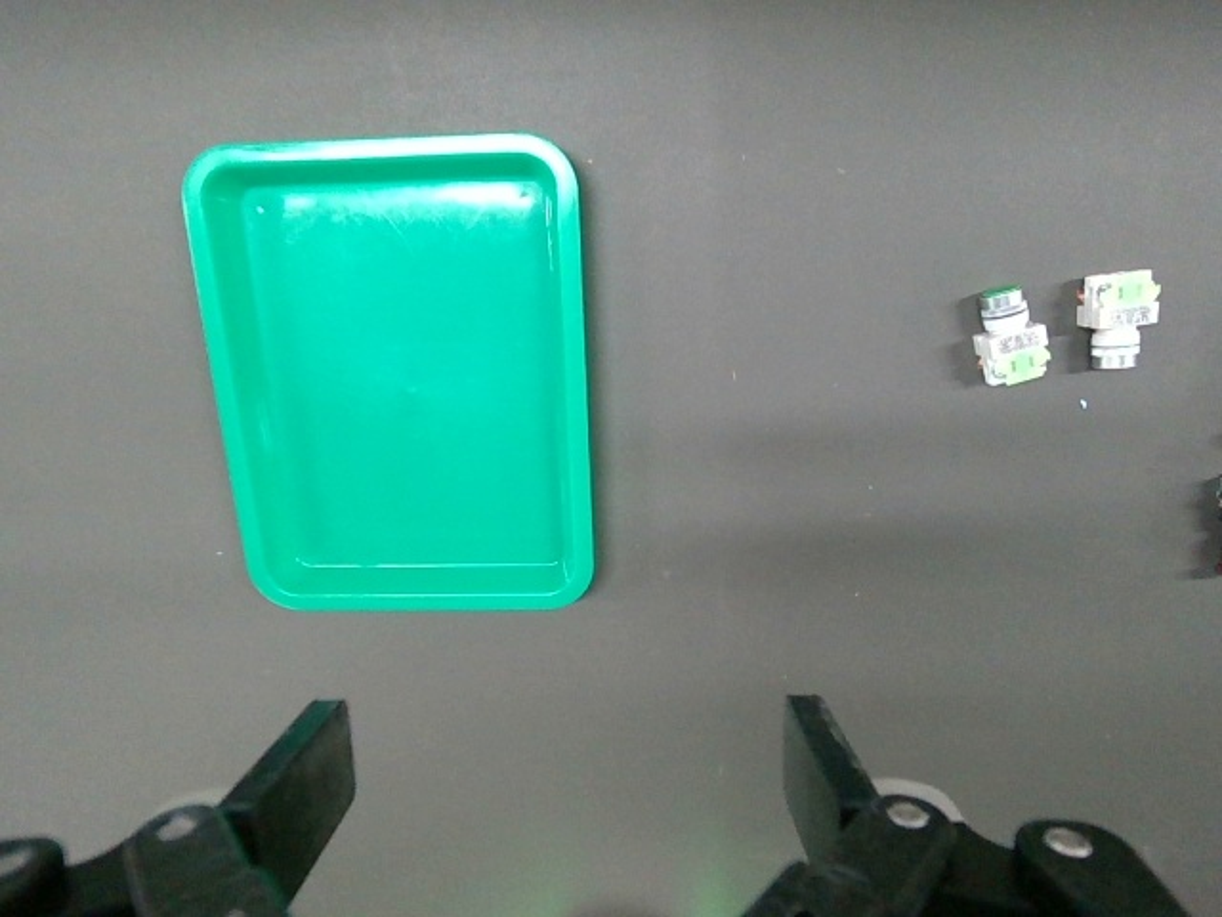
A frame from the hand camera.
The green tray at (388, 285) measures 10.4 inches across.
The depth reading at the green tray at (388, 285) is 20.6 inches.
